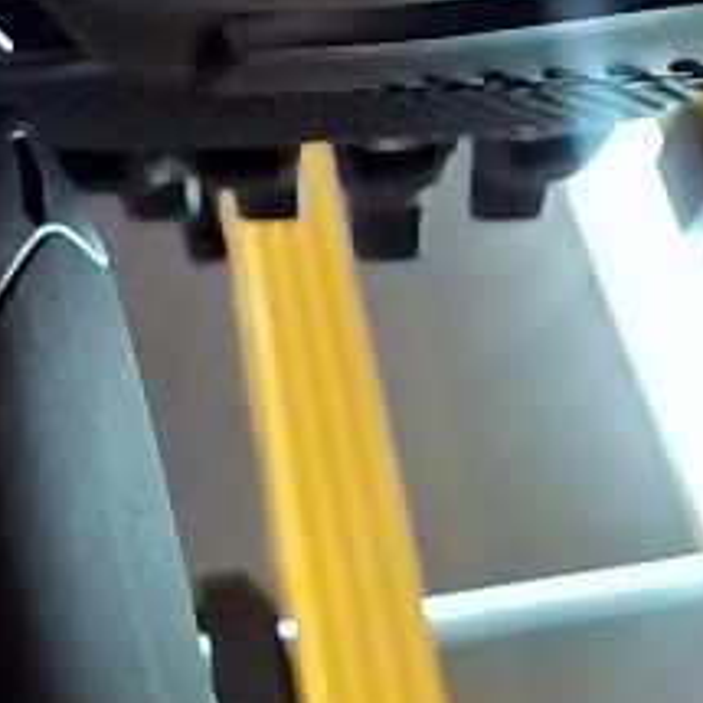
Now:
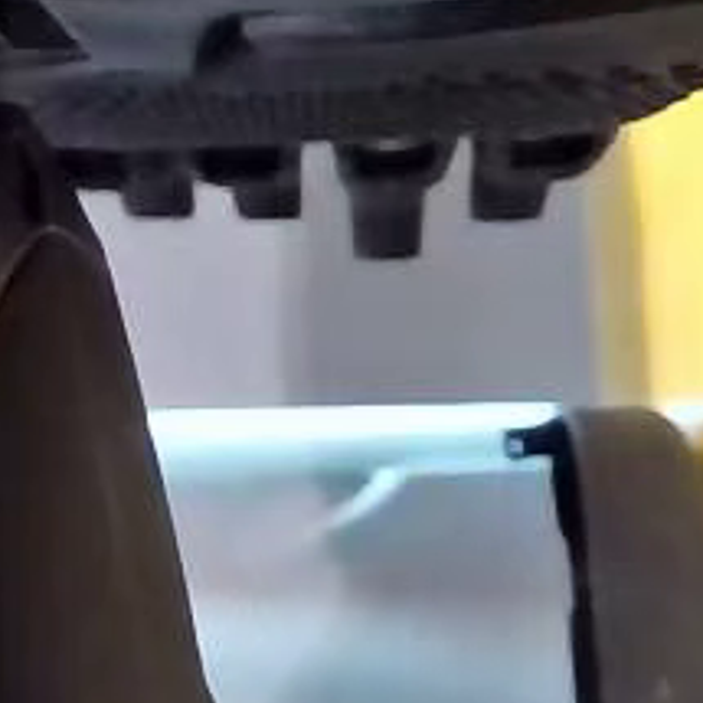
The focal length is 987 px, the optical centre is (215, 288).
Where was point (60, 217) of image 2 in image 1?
on the gripper
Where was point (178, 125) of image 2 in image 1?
on the gripper
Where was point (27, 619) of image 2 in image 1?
on the gripper
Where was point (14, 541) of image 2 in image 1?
on the gripper
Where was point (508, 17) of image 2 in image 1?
on the gripper
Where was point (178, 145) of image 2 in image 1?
on the gripper
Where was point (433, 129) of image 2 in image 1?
on the gripper
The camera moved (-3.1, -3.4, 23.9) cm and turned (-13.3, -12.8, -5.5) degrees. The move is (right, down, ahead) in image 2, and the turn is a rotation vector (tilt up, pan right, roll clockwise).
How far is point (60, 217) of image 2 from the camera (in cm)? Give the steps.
In image 1: it moves with the camera, so can't triangulate
Estimated depth ≈ 7.2 cm
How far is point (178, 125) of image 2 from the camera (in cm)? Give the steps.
In image 1: it moves with the camera, so can't triangulate
Estimated depth ≈ 8.4 cm
